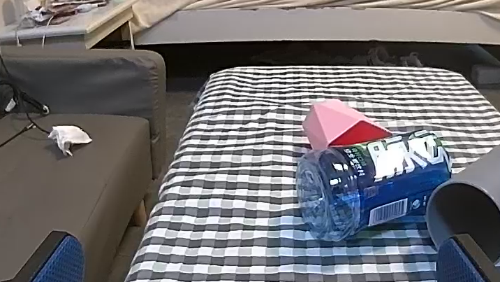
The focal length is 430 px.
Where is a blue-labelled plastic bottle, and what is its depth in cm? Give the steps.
Position in the image: (350, 189)
Opposite edges: (366, 143), (382, 223)
Size in the image = √((382 − 366)² + (223 − 143)²) = 82 px
Real size ≈ 6.0 cm
Distance = focal length × real size ÷ size in the image = 430 × 6.0 ÷ 82 = 31.5 cm
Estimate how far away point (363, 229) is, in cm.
29.6
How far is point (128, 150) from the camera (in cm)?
87.9
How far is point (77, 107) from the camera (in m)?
1.028
